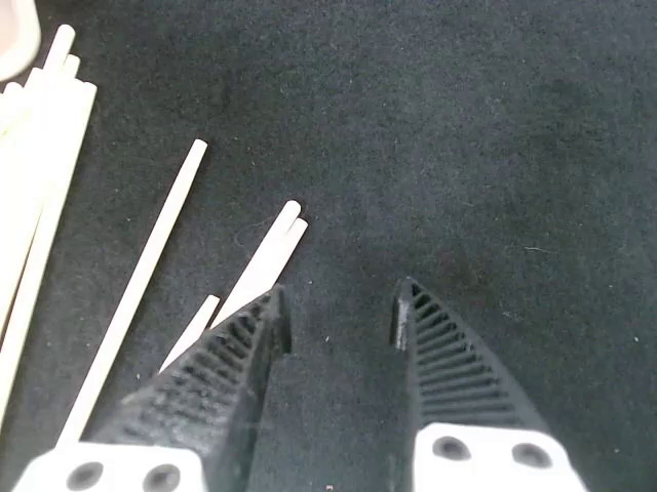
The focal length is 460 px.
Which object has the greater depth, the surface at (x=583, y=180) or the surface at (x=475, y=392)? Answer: surface at (x=583, y=180)
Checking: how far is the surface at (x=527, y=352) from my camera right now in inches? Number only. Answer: 6.2
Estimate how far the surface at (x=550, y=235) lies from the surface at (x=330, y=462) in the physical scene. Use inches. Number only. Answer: 4.3
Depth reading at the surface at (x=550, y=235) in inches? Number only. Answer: 6.5
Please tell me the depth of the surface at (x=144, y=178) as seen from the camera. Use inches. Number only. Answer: 6.8
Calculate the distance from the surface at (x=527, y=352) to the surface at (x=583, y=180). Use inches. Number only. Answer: 2.5
